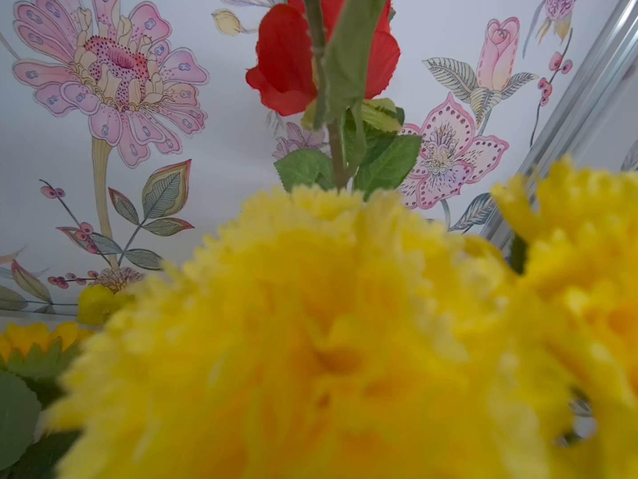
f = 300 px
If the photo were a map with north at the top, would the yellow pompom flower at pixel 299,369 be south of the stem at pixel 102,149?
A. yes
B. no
A
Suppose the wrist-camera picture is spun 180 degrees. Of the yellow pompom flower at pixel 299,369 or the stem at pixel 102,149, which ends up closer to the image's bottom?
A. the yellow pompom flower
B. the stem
B
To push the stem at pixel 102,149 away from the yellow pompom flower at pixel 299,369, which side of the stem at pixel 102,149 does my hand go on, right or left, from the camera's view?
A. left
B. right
B
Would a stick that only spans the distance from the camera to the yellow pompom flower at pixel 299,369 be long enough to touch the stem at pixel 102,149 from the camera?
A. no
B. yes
A
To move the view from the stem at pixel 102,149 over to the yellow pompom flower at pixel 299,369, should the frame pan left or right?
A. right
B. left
A
